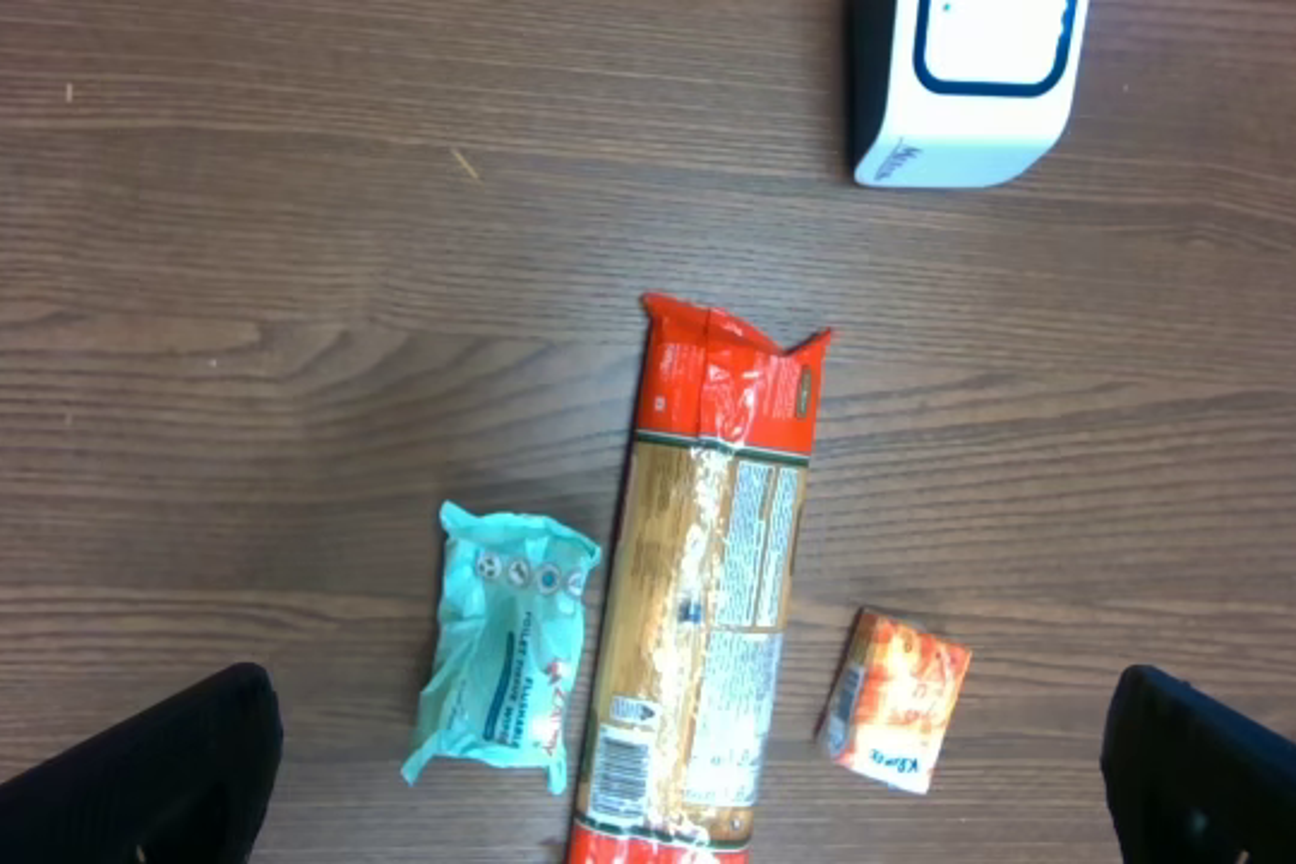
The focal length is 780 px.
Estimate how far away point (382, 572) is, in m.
0.365
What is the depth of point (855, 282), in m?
0.400
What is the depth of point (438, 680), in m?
0.346
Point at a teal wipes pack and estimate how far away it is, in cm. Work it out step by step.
Pixel: (519, 562)
Edge pixels: (486, 760), (523, 516)
Size in pixels = √((523 - 486)² + (760 - 516)²) = 247 px
Real size ≈ 10.8 cm
Distance = focal length · real size / size in pixels = 780 · 10.8 / 247 = 34.1 cm
